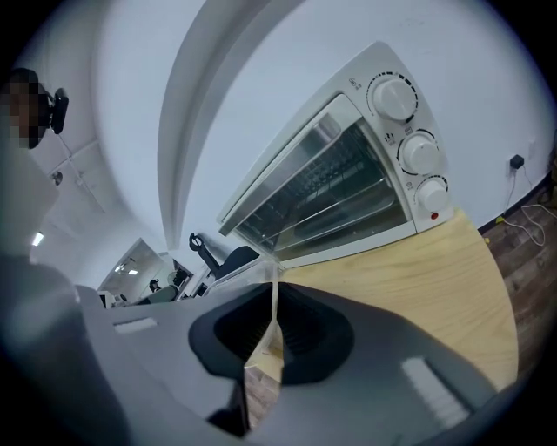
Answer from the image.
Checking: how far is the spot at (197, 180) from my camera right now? 81.5 centimetres
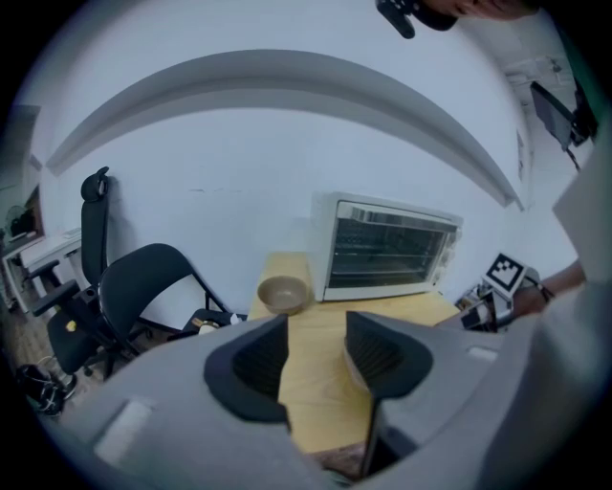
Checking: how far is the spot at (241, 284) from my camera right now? 66.4 centimetres
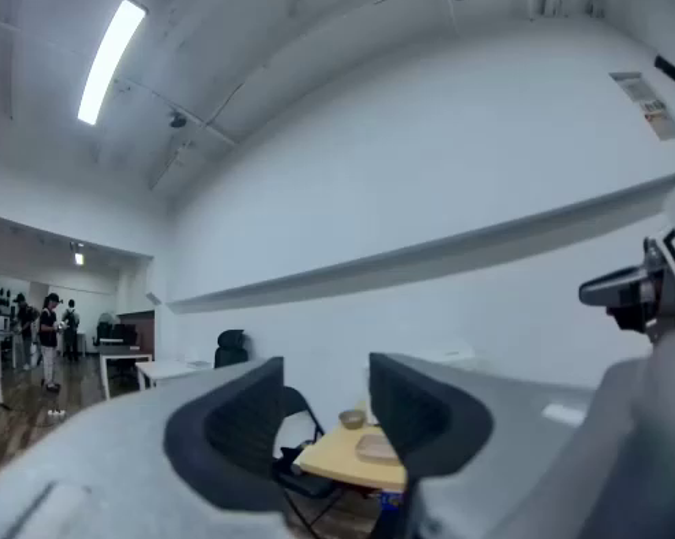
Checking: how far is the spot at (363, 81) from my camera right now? 132.0 centimetres
